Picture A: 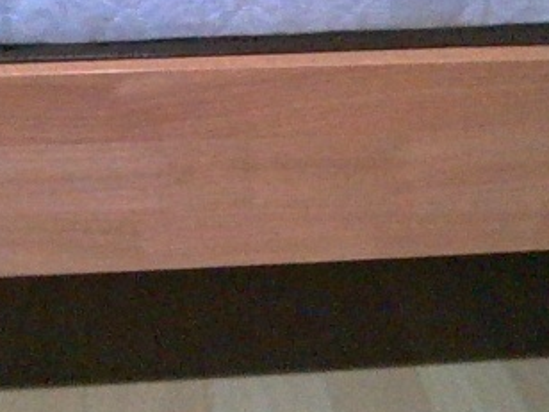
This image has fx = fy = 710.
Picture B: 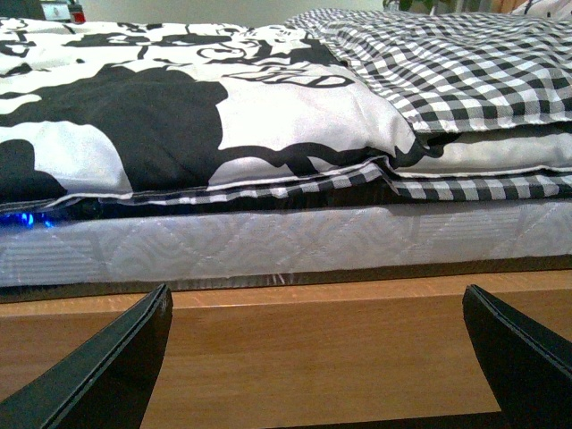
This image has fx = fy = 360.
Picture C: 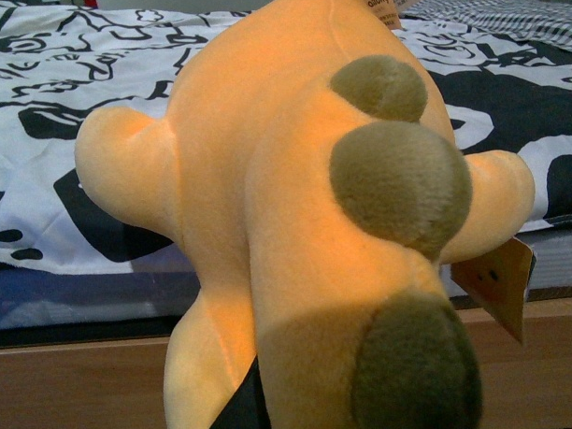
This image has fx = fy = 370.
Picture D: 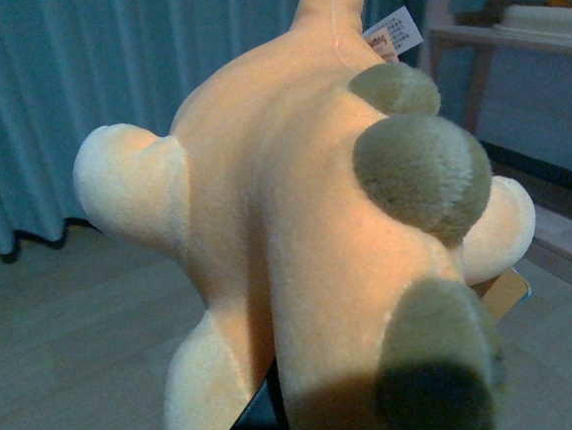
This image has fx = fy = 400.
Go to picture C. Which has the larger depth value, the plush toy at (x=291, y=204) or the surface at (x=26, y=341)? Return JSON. {"answer": "surface at (x=26, y=341)"}
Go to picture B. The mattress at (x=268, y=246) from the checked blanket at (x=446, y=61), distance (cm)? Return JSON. {"answer_cm": 23.8}
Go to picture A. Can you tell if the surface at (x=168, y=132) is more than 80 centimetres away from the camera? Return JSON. {"answer": false}
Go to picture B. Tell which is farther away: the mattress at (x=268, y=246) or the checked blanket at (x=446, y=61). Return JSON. {"answer": "checked blanket"}
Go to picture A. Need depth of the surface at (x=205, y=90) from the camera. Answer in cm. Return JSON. {"answer_cm": 46.5}
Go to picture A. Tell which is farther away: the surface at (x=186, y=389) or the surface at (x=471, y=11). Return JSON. {"answer": "surface at (x=186, y=389)"}
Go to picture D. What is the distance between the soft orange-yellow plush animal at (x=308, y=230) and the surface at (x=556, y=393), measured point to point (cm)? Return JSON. {"answer_cm": 78.2}
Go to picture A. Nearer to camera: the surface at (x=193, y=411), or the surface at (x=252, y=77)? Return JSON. {"answer": "surface at (x=252, y=77)"}
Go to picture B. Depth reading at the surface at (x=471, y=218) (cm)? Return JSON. {"answer_cm": 27.0}
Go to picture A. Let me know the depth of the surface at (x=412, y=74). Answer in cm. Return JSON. {"answer_cm": 48.3}
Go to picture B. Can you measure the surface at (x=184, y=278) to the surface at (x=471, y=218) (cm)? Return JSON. {"answer_cm": 22.3}
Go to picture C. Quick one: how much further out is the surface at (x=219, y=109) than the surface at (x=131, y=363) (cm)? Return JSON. {"answer_cm": 3.4}
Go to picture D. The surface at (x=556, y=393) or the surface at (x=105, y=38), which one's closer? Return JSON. {"answer": "surface at (x=556, y=393)"}
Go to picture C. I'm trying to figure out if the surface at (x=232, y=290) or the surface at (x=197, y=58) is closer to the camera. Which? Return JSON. {"answer": "surface at (x=232, y=290)"}
